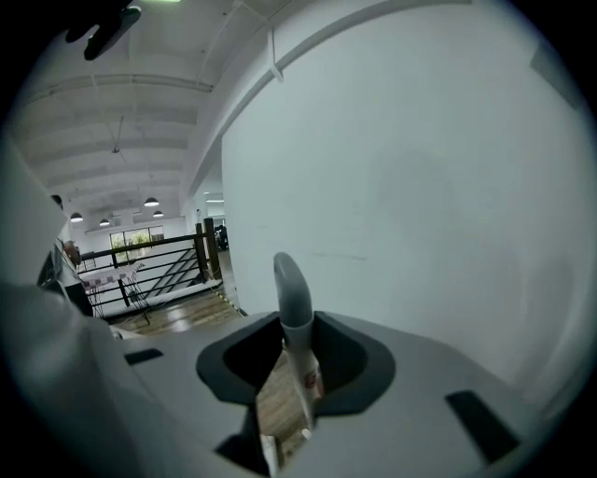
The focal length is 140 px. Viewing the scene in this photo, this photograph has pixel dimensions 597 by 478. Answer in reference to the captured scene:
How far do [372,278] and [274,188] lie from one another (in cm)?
68.8

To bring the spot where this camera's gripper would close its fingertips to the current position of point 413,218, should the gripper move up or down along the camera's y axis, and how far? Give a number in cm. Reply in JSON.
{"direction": "up", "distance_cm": 11.9}

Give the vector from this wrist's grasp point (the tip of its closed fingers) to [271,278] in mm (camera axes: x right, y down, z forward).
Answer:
(-185, 218, 841)

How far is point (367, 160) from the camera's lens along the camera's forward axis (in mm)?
439

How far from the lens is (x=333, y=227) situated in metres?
0.581

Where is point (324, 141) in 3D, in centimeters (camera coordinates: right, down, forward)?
(10.7, -42.7, 53.6)

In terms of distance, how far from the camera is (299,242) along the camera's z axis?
0.722 metres

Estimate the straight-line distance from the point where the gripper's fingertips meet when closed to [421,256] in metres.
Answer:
0.482

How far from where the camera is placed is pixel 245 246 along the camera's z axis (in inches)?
45.05

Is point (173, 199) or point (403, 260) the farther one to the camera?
point (173, 199)

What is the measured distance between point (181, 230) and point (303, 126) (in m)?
8.173

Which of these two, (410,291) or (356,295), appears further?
(356,295)

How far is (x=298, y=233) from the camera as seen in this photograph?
2.358 feet

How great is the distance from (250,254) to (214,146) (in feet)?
4.935

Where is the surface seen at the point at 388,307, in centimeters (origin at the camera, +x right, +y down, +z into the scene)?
(34.2, 26.2, 45.9)

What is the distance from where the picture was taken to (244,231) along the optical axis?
1.111 meters

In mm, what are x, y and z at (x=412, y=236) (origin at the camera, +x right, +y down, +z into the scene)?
(367, -10, 386)

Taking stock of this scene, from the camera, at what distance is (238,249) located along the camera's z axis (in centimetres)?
126.0

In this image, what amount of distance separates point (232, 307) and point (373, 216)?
1.944m

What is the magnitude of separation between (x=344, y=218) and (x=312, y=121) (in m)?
0.490

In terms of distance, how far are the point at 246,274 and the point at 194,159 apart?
8.563ft

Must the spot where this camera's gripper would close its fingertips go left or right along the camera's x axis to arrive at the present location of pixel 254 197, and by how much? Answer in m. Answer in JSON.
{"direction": "left", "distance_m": 0.314}

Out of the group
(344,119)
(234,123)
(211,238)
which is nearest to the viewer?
(344,119)

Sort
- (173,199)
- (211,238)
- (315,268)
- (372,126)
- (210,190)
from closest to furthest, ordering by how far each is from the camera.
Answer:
(372,126) → (315,268) → (211,238) → (210,190) → (173,199)

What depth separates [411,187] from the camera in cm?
36.4

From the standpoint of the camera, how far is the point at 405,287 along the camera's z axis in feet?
1.361

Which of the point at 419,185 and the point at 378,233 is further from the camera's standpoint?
the point at 378,233
